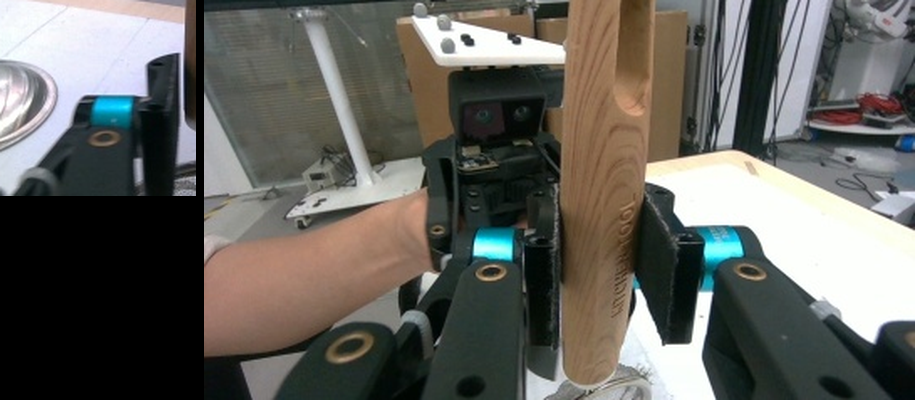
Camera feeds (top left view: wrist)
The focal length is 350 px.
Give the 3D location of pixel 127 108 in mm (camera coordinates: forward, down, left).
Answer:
(75, 2, -6)

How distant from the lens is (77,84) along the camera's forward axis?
0.380m

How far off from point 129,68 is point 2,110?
0.446 ft

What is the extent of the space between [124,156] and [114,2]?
54.7 centimetres

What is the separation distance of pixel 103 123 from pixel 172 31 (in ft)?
1.351

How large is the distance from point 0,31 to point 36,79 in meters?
0.137

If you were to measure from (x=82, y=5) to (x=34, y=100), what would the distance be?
0.266m

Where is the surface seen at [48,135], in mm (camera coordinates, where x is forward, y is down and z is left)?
(322, 32, 39)

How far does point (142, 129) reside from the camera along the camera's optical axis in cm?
7.5

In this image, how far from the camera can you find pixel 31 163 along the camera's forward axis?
0.981ft

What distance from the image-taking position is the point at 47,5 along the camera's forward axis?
1.791ft

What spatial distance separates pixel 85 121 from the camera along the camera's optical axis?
0.076 m

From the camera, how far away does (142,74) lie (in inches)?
15.18

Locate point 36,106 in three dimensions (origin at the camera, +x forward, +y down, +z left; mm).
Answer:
(347, 7, 54)

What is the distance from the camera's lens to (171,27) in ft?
1.556

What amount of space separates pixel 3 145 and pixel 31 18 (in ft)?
0.820

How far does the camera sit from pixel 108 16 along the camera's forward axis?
508mm

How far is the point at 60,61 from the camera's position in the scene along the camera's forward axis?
1.367ft
